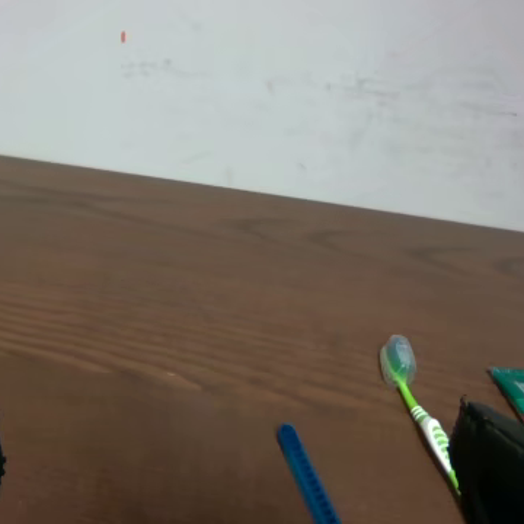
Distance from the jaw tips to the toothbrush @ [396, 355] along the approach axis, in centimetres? 20.8 cm forward.
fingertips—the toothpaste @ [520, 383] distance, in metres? 0.341 m away.
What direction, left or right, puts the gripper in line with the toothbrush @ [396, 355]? The toothbrush @ [396, 355]? right.
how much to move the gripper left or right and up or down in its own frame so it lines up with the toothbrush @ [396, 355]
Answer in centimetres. You'd move 13.0 cm right and 13.9 cm down.
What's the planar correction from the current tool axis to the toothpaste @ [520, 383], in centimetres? It's 22.4 cm right and 16.0 cm down in the gripper's frame.
